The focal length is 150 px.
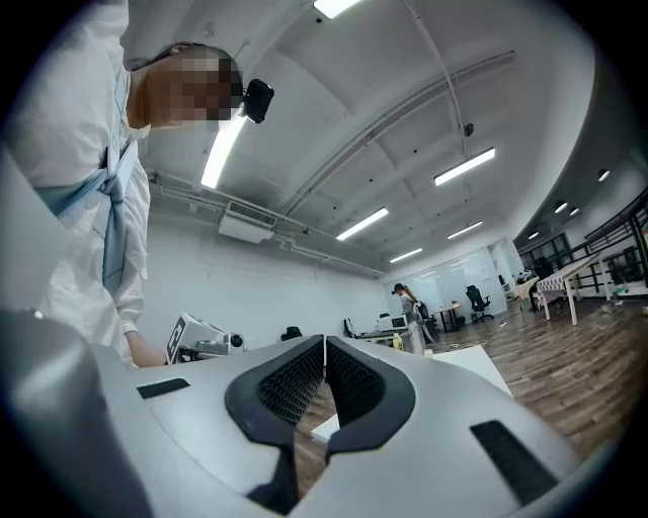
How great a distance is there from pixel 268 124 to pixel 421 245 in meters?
6.095

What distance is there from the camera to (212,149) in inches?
44.72

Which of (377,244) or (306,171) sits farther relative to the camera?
(377,244)

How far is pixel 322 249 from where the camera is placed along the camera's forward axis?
4323 millimetres

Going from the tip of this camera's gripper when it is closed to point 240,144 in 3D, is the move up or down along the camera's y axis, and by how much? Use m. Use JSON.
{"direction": "up", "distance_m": 1.666}

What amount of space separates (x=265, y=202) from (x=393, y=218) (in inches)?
135.37

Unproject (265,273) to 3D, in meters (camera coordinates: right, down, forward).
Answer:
(-1.198, 0.254, 3.022)

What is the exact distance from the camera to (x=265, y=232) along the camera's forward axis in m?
2.664

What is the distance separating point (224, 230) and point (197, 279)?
958 millimetres

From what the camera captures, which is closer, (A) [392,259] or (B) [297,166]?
(B) [297,166]

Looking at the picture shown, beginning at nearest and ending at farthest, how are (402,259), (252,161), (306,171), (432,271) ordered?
(252,161) → (306,171) → (432,271) → (402,259)

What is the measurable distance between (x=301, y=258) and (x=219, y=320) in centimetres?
233.2

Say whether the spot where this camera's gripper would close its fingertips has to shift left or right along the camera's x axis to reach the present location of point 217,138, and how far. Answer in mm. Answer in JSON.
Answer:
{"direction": "left", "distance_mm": 1022}

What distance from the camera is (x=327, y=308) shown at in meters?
3.890

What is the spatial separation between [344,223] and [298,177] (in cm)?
197.4

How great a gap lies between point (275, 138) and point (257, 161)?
0.469m

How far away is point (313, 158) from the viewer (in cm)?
204.6

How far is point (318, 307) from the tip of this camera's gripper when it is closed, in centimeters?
374.5

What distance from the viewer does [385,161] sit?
227.5cm

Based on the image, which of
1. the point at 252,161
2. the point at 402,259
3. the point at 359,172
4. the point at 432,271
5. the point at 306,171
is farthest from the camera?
the point at 402,259

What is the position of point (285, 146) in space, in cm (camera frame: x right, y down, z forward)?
(-54.7, -161.4, 181.0)

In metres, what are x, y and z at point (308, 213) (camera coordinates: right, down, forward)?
(-0.373, -1.119, 3.505)

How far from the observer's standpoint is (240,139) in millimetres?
1573

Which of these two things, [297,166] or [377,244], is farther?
[377,244]

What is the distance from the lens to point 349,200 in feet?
10.716

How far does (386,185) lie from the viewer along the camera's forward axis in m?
2.698

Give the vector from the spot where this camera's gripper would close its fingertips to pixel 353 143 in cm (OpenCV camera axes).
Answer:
(41.4, -167.5, 166.5)
